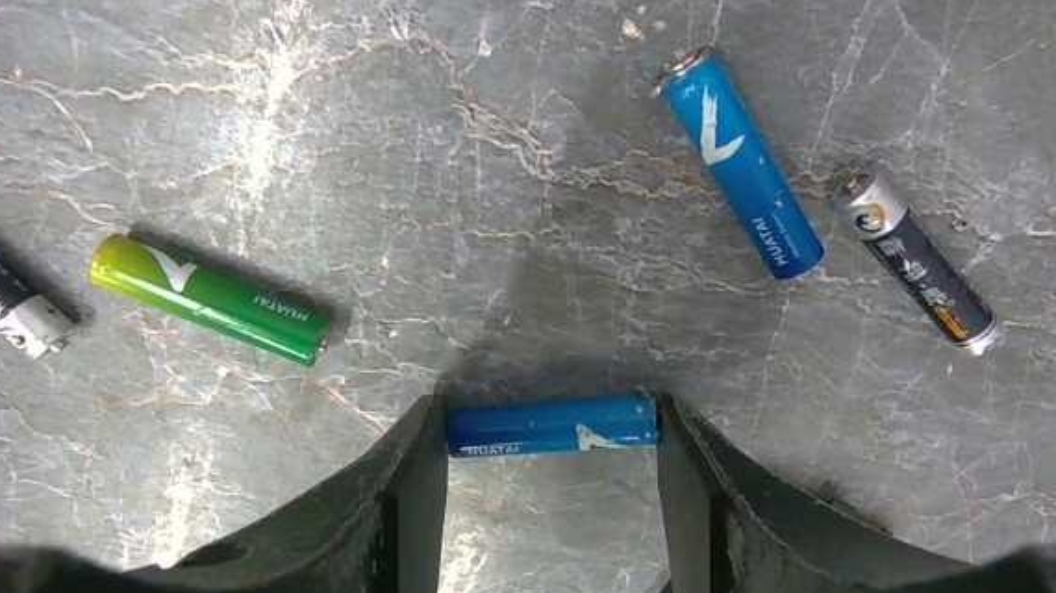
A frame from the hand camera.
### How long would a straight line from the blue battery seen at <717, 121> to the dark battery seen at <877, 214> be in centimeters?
Around 3.3 cm, point to point.

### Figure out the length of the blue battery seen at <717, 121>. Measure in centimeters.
around 4.3 cm

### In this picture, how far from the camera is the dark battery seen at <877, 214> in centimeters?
Roughly 12.4 cm from the viewpoint.

